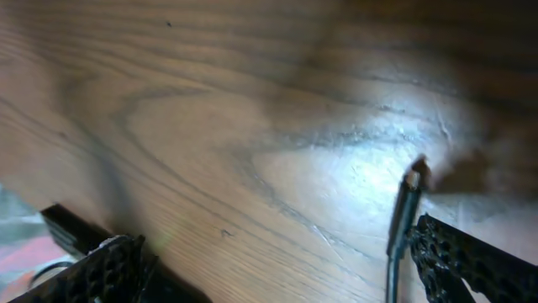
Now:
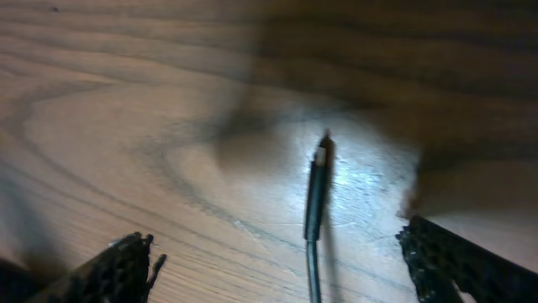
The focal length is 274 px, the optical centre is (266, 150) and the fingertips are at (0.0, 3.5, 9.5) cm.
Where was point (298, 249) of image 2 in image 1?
[373, 261]
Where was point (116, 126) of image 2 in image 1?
[209, 128]
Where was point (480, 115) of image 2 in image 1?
out of view
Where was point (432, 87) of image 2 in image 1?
out of view
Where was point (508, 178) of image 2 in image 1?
out of view
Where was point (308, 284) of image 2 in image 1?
[385, 297]
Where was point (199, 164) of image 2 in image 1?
[284, 170]
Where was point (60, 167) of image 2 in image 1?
[154, 157]
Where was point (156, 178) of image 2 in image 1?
[240, 178]
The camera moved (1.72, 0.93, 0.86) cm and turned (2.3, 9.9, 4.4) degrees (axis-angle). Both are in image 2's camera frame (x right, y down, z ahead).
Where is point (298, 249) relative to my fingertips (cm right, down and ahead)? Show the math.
Same point in image 1: (373, 261)
Lens distortion: small
Corrected for the turn = (373, 261) rotated by (-2.3, -9.9, -4.4) degrees = (331, 261)
Disparity in x = 331 - 298 = 33 px
Pixels from centre = 331 - 266 = 65 px
Depth = (focal length * move right - pixels from centre * move ahead) / disparity = (274 * 1.72 - 65 * 0.86) / 33 = (471.28 - 55.9) / 33 = 415.38 / 33 = 12.6 cm
Right of the camera = (x - centre x) * depth / focal length = (298 - 266) * 12.6 / 274 = 1.5 cm
Down from the camera = (y - centre y) * depth / focal length = (249 - 150) * 12.6 / 274 = 4.6 cm
From the fingertips = (right, down, depth) - fingertips = (1.5, 4.6, 12.6) - (0.0, 3.5, 9.5) = (1.5, 1.1, 3.1) cm
Would the fingertips close on that exact spot? no
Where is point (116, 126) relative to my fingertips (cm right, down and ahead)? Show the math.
Same point in image 1: (209, 128)
Lens distortion: small
Corrected for the turn = (209, 128) rotated by (-2.3, -9.9, -4.4) degrees = (156, 145)
Disparity in x = 156 - 116 = 40 px
Pixels from centre = 156 - 266 = -110 px
Depth = (focal length * move right - pixels from centre * move ahead) / disparity = (274 * 1.72 - (-110) * 0.86) / 40 = (471.28 - (-94.6)) / 40 = 565.88 / 40 = 14.1 cm
Right of the camera = (x - centre x) * depth / focal length = (116 - 266) * 14.1 / 274 = -7.7 cm
Down from the camera = (y - centre y) * depth / focal length = (126 - 150) * 14.1 / 274 = -1.2 cm
From the fingertips = (right, down, depth) - fingertips = (-7.7, -1.2, 14.1) - (0.0, 3.5, 9.5) = (-7.7, -4.7, 4.6) cm
Would the fingertips close on that exact spot? no
